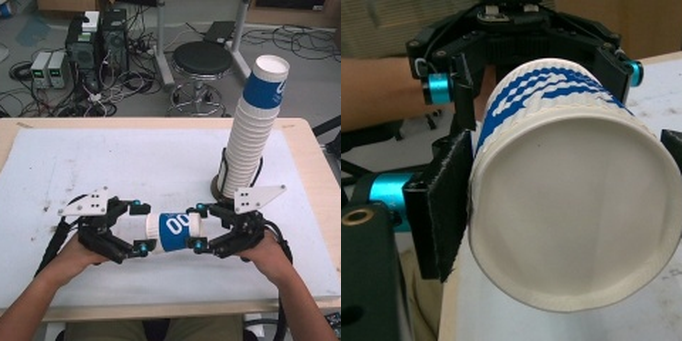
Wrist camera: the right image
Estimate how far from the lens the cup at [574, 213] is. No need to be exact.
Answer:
8 centimeters.
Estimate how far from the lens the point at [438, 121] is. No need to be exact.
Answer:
221 centimeters.
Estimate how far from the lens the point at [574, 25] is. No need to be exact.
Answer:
20 centimeters.
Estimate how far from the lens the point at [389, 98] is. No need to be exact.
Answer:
37 centimeters.
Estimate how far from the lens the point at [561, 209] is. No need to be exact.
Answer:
8 centimeters.
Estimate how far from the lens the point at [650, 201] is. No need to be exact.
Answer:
7 centimeters.
